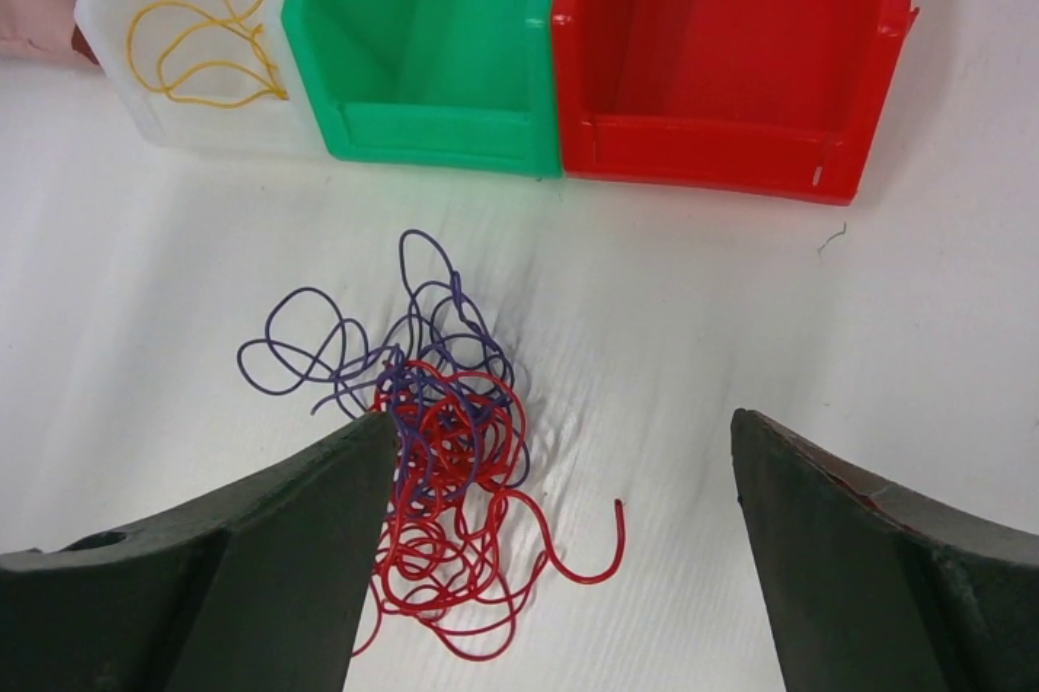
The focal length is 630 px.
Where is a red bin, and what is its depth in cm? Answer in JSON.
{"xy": [721, 93], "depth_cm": 28.9}
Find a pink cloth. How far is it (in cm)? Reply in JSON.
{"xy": [26, 37], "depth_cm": 37.7}
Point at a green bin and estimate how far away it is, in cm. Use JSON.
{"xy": [425, 71], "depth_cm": 33.2}
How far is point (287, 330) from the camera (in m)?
0.337
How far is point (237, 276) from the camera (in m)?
0.350
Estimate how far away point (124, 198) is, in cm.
37.9
